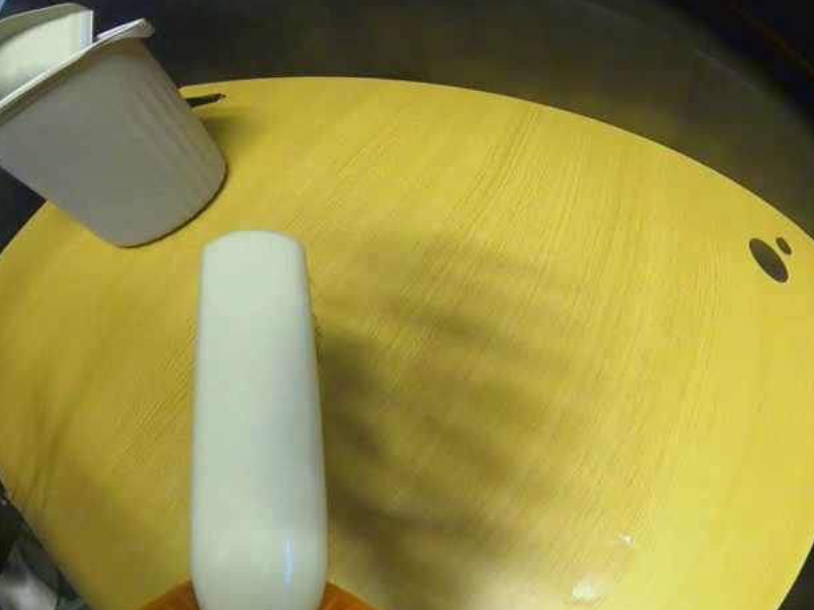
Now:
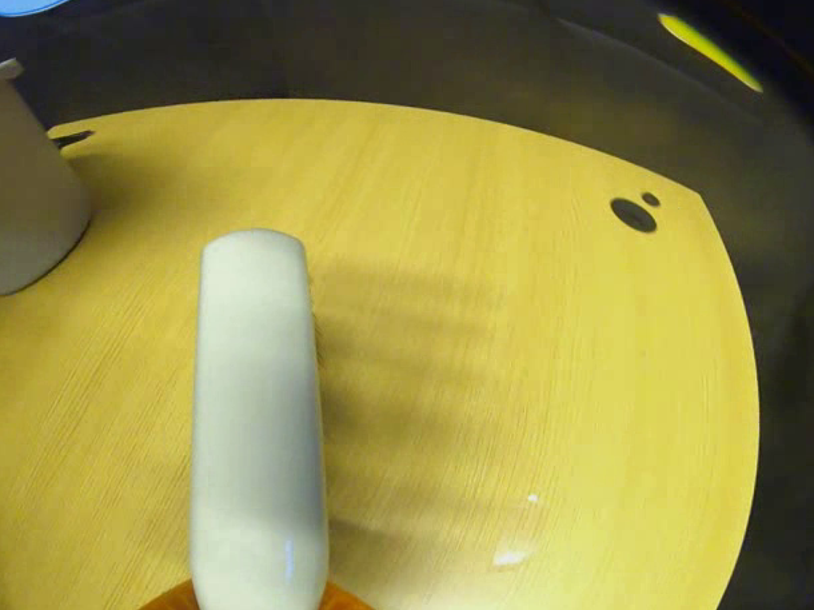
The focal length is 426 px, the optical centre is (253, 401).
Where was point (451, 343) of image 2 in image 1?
[583, 364]
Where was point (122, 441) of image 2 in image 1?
hidden
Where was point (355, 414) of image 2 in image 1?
[478, 423]
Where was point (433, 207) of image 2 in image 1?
[578, 216]
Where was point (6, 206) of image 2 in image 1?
[136, 160]
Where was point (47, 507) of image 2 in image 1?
[143, 469]
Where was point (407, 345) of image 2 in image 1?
[541, 358]
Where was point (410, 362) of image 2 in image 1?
[541, 377]
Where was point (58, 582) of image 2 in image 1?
[137, 544]
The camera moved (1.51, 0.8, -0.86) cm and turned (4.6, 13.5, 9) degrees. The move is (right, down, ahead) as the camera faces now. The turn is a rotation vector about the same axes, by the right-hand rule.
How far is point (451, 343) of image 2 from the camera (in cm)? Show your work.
In image 1: (583, 364)
Lens distortion: too large to triangulate
Estimated depth ≈ 26.0 cm
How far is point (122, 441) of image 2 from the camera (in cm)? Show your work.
In image 1: hidden, so can't triangulate
Estimated depth ≈ 29.1 cm
